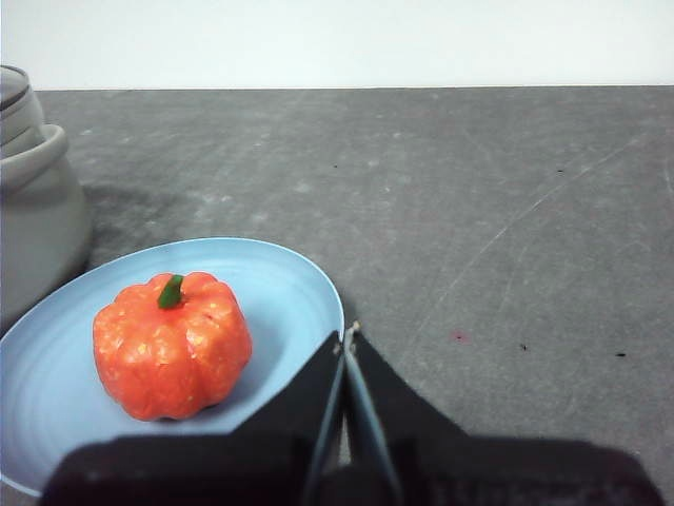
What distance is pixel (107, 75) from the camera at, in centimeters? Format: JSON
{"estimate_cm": 82.6}
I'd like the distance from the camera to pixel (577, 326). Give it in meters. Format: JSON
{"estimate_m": 0.295}
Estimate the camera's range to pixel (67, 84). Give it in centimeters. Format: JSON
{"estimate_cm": 85.0}
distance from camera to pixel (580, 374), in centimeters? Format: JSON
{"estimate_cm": 26.5}
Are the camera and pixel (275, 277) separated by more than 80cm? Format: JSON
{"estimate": false}
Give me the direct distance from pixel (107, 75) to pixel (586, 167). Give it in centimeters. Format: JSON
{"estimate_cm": 77.1}
